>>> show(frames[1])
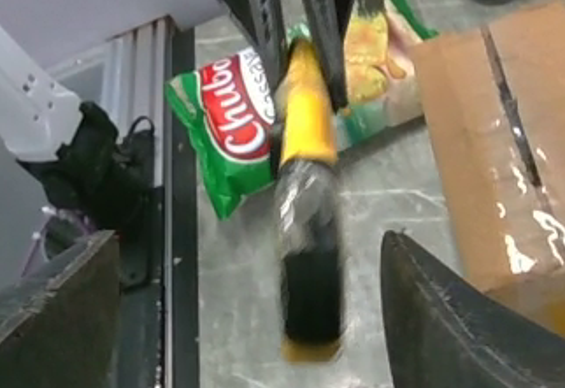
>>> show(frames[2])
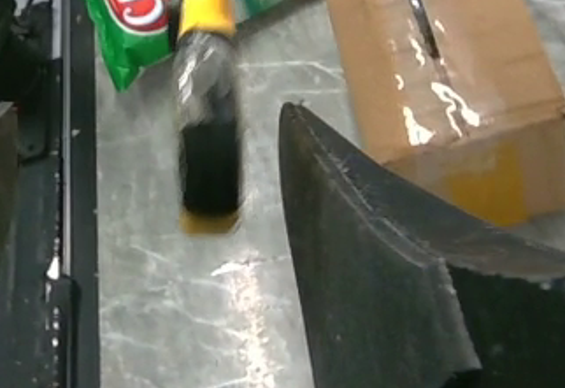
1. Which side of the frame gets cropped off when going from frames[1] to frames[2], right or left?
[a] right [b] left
b
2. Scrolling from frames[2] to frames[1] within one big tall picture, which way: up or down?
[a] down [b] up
b
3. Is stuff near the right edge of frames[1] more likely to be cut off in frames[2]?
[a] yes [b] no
b
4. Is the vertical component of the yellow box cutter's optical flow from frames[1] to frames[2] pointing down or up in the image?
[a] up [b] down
a
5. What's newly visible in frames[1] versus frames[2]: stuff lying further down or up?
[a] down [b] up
b
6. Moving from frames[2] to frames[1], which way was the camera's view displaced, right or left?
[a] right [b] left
b
